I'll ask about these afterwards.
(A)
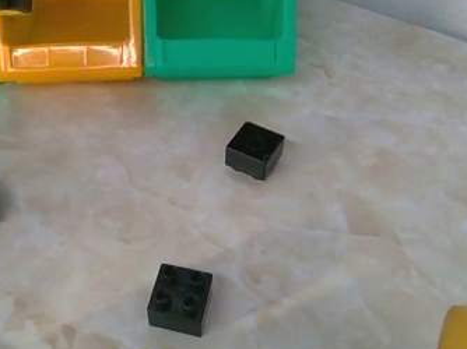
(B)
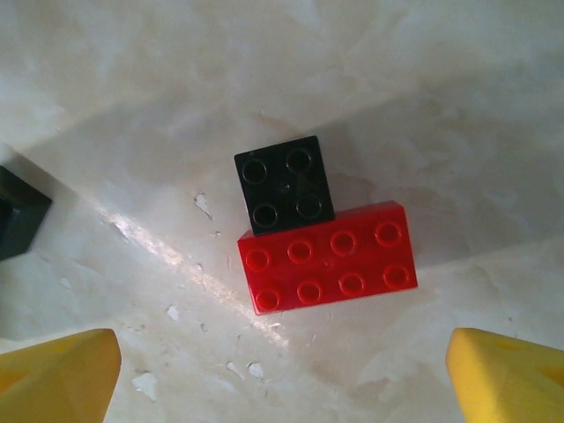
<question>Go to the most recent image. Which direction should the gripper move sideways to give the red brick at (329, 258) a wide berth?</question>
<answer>left</answer>
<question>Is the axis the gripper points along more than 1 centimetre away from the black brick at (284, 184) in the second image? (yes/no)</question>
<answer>yes</answer>
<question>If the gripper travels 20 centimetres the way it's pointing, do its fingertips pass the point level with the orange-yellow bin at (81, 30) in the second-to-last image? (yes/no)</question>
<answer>no</answer>
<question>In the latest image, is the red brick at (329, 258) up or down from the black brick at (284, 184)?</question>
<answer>down</answer>
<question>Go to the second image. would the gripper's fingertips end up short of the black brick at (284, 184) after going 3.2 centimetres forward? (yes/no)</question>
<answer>yes</answer>
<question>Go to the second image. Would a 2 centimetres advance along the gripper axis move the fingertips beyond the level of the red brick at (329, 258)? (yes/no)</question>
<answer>no</answer>
